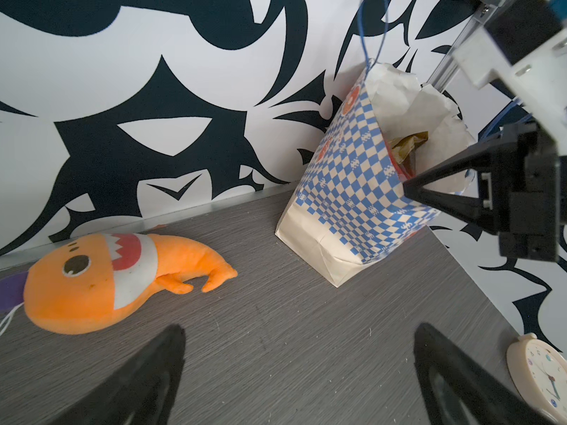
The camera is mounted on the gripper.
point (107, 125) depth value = 30 centimetres.
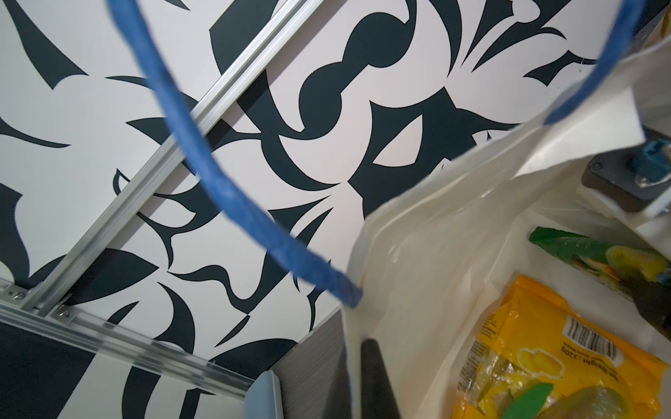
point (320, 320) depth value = 59 centimetres.
